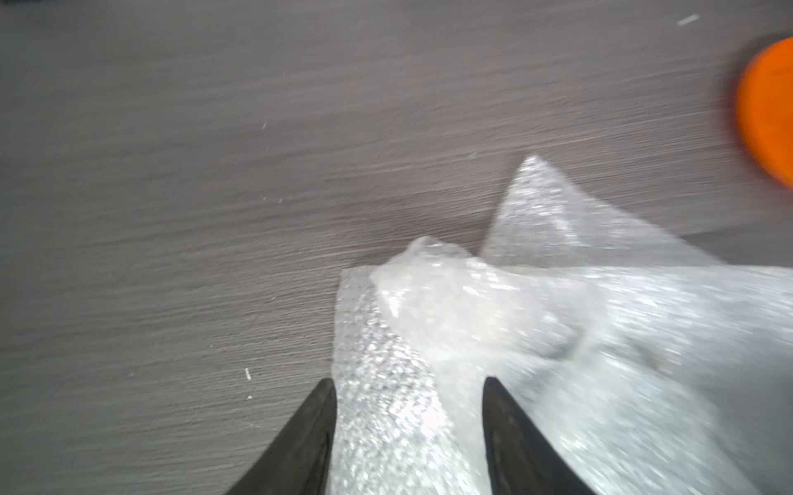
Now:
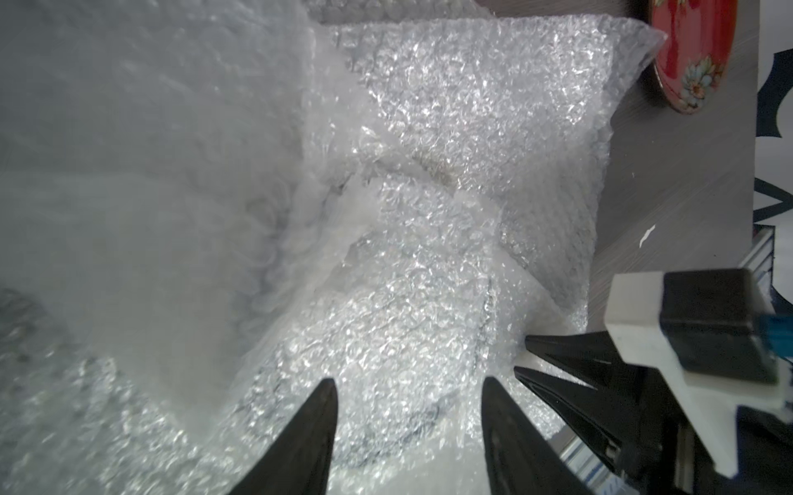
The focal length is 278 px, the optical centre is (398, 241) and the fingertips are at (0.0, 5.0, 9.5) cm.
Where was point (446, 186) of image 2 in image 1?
[657, 370]
